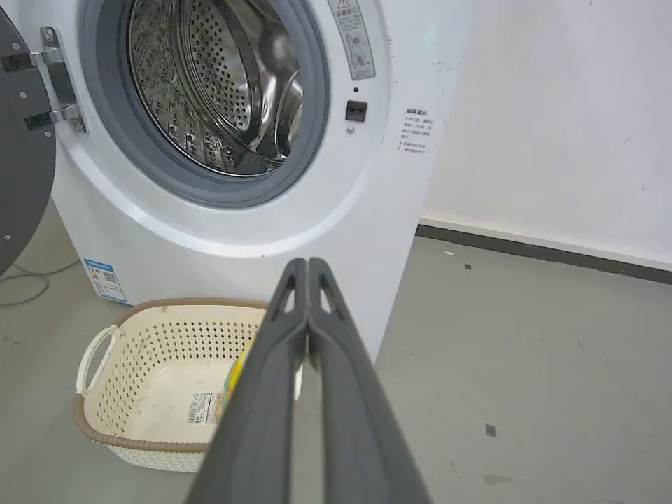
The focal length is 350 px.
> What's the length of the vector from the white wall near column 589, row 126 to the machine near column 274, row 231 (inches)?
Looks like 30.2 inches.
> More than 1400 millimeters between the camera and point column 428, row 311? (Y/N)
N
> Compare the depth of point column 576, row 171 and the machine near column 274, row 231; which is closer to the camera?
The machine near column 274, row 231 is closest.
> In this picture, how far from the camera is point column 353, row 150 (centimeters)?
Its depth is about 42.2 centimeters.
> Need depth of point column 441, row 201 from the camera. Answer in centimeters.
Close to 98.0 centimeters.
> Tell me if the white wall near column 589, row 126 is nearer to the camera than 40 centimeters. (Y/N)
N
